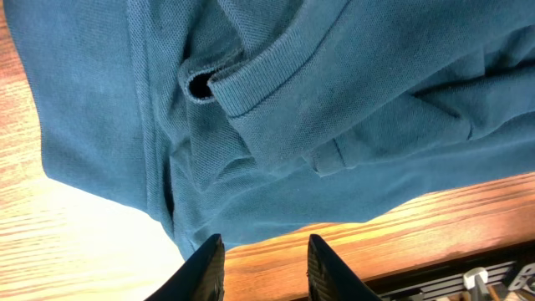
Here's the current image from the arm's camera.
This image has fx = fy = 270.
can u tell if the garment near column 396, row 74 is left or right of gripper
right
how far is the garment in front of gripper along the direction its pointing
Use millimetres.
about 91 millimetres
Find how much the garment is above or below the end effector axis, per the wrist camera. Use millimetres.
up 43 millimetres
